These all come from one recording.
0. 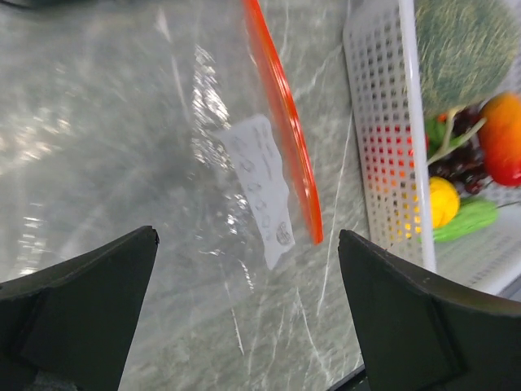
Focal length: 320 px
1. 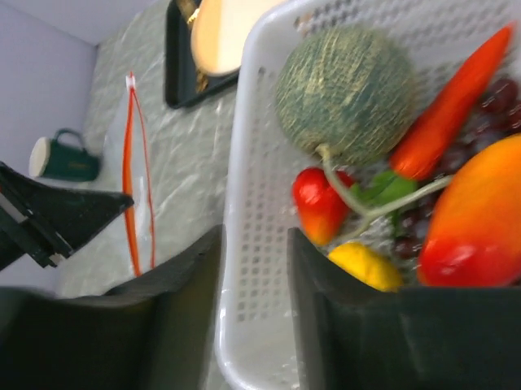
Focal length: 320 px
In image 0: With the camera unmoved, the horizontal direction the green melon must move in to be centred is left.
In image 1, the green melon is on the right.
